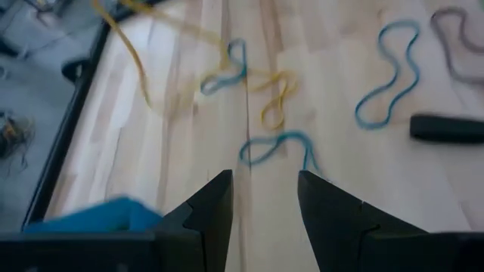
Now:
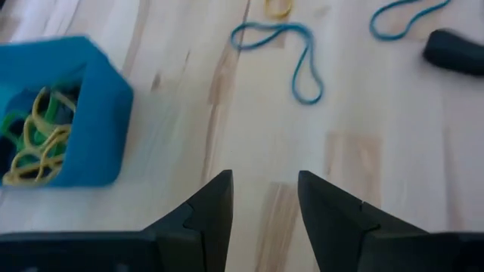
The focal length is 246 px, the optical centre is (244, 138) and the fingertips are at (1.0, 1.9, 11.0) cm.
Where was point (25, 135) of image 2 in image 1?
out of view
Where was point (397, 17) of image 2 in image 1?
[377, 106]
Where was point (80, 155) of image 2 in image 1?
out of view
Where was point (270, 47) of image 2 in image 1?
[275, 158]
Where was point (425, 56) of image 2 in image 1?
[412, 134]
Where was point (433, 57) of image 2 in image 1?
[420, 134]
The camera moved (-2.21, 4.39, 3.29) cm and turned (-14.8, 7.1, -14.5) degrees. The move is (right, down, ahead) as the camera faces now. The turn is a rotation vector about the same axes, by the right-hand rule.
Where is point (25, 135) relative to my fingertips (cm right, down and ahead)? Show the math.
In image 1: out of view, so can't triangulate
Estimated depth ≈ 24.0 cm
Right of the camera ≈ -21.7 cm
Down from the camera ≈ -0.3 cm
Offset = (right, down, depth) - fingertips = (-21.7, -0.3, 24.0) - (1.0, 1.9, 11.0) = (-22.7, -2.2, 13.0) cm
Between the fingers? no
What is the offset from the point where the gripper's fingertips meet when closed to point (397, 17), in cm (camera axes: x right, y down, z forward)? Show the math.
In image 1: (377, 106)
Lens distortion: small
Corrected for the turn = (377, 106) rotated by (14.8, -7.1, 14.5) degrees = (357, 74)
Parallax in y = 74 - 17 = 57 px
Pixels from centre = 74 - 138 = -64 px
Depth = (focal length * move down - pixels from centre * move ahead) / parallax = (246 * 4.39 - (-64) * 3.29) / 57 = (1079.94 - (-210.56)) / 57 = 1290.5 / 57 = 22.6 cm
Right of the camera ≈ 14.3 cm
Down from the camera ≈ -11.3 cm
Offset = (right, down, depth) - fingertips = (14.3, -11.3, 22.6) - (1.0, 1.9, 11.0) = (13.3, -13.2, 11.6) cm
Between the fingers? no
